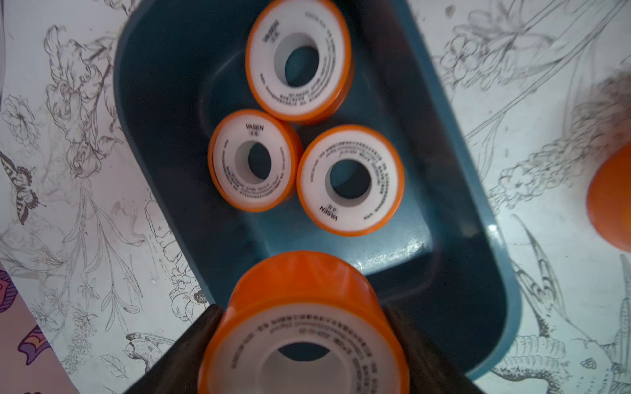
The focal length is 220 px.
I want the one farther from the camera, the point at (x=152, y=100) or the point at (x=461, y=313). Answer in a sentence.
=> Seen from the camera, of the point at (x=152, y=100) and the point at (x=461, y=313) the further one is the point at (x=152, y=100).
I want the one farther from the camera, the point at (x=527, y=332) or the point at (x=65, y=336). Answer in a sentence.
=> Seen from the camera, of the point at (x=527, y=332) and the point at (x=65, y=336) the further one is the point at (x=65, y=336).
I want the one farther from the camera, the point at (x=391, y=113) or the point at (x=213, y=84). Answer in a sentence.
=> Seen from the camera, of the point at (x=391, y=113) and the point at (x=213, y=84) the further one is the point at (x=213, y=84).
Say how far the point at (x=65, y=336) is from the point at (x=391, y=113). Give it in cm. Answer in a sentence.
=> The vector from the point at (x=65, y=336) to the point at (x=391, y=113) has a length of 51.9 centimetres.
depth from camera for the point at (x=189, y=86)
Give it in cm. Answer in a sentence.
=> In camera coordinates, the point at (x=189, y=86) has a depth of 17.6 centimetres.
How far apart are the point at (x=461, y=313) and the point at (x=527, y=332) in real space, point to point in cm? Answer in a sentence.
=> In the real scene, the point at (x=461, y=313) and the point at (x=527, y=332) are separated by 8.1 centimetres, point to point.
